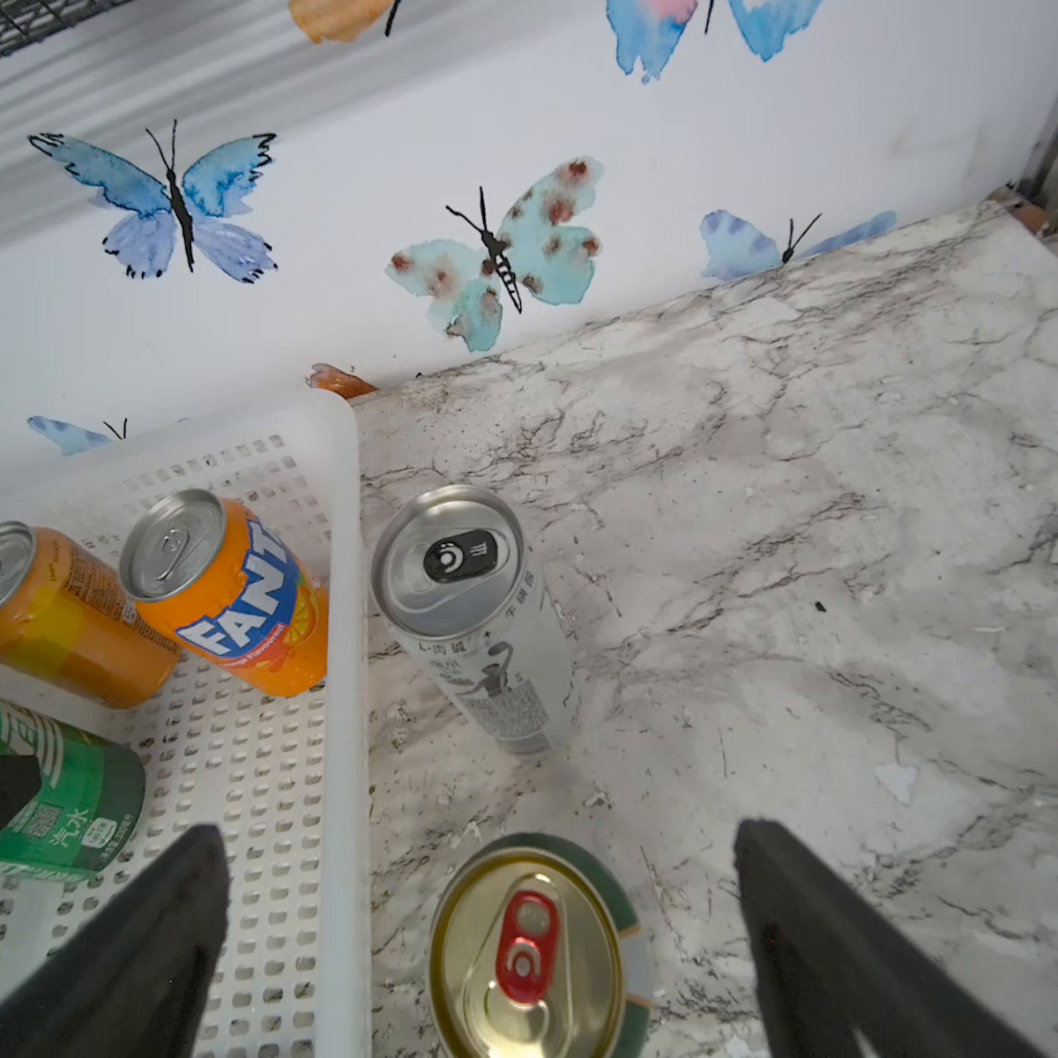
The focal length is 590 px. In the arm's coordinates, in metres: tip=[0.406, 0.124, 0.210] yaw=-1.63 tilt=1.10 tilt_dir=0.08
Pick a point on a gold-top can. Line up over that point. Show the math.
Gold-top can: pixel (536, 949)
Where the gripper would land: (552, 914)
Error right in the image ≈ -0.006 m
Error up in the image ≈ -0.007 m
Image right, in the arm's axes = (cos(yaw), sin(yaw)) = (cos(-1.63), sin(-1.63)) = (-0.059, -0.998)
Image up, in the arm's axes = (-sin(yaw), cos(yaw)) = (0.998, -0.059)
Move = error right · image right + error up · image up = -0.006 · (-0.059, -0.998) + (-0.007) · (0.998, -0.059) = (-0.007, 0.006) m
New position = tip + move = (0.406, 0.124) + (-0.007, 0.006) = (0.399, 0.130) m
Length of the move = √((-0.007)² + 0.006²) = 0.009 m
Lined up before moving (within 0.02 m)? 0.009 < 0.02, so yes
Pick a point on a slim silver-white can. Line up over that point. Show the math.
Slim silver-white can: pixel (459, 589)
Where the gripper would land: (552, 914)
Error right in the image ≈ -0.019 m
Error up in the image ≈ 0.081 m
Image right, in the arm's axes = (cos(yaw), sin(yaw)) = (cos(-1.63), sin(-1.63)) = (-0.059, -0.998)
Image up, in the arm's axes = (-sin(yaw), cos(yaw)) = (0.998, -0.059)
Move = error right · image right + error up · image up = -0.019 · (-0.059, -0.998) + 0.081 · (0.998, -0.059) = (0.082, 0.014) m
New position = tip + move = (0.406, 0.124) + (0.082, 0.014) = (0.488, 0.138) m
Length of the move = √(0.082² + 0.014²) = 0.083 m
Lined up before moving (within 0.02 m)? 0.083 ≥ 0.02, so no
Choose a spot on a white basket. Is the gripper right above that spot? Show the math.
White basket: pixel (254, 762)
Where the gripper would land: (552, 914)
Error right in the image ≈ -0.176 m
Error up in the image ≈ 0.077 m
Image right, in the arm's axes = (cos(yaw), sin(yaw)) = (cos(-1.63), sin(-1.63)) = (-0.059, -0.998)
Image up, in the arm's axes = (-sin(yaw), cos(yaw)) = (0.998, -0.059)
Move = error right · image right + error up · image up = -0.176 · (-0.059, -0.998) + 0.077 · (0.998, -0.059) = (0.087, 0.171) m
New position = tip + move = (0.406, 0.124) + (0.087, 0.171) = (0.493, 0.295) m
Length of the move = √(0.087² + 0.171²) = 0.192 m
Lined up (within 0.02 m)? 0.192 ≥ 0.02, so no
